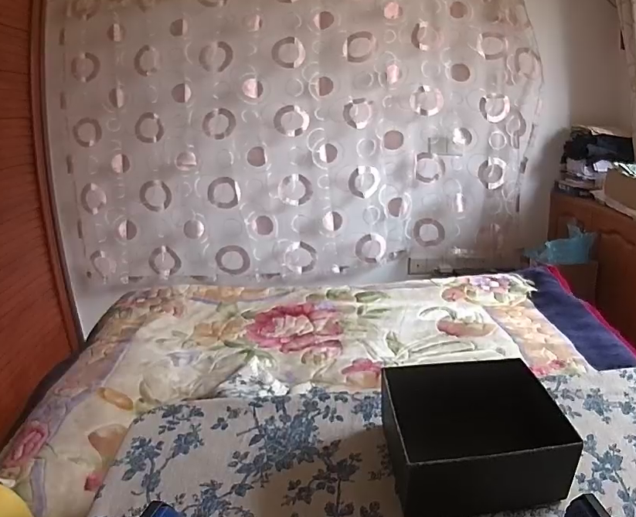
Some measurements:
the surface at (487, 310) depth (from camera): 52.9 inches
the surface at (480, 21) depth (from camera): 78.7 inches
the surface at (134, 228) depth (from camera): 85.4 inches
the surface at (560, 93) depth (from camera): 83.1 inches
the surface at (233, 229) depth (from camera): 87.1 inches
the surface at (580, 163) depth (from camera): 81.0 inches
